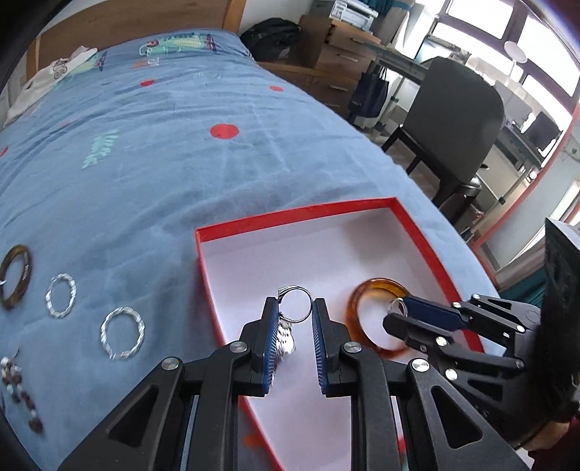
**Question:** Which of the silver watch seen at (x=285, y=338) and the red box seen at (x=290, y=217) is at the greater distance from the camera?
**Answer:** Between the silver watch seen at (x=285, y=338) and the red box seen at (x=290, y=217), the more distant from the lens is the red box.

**Question:** depth check: the spot at (x=277, y=184) vs the spot at (x=219, y=311), which is farther
**Answer:** For the spot at (x=277, y=184) versus the spot at (x=219, y=311), the deeper object is the spot at (x=277, y=184).

**Question:** What distance separates the dark chair seen at (x=456, y=120) from the camera?
**Answer:** The camera depth at the dark chair seen at (x=456, y=120) is 57.6 cm.

**Question:** Find the depth of the spot at (x=384, y=272).
**Answer:** The picture puts the spot at (x=384, y=272) at a depth of 21.3 cm.

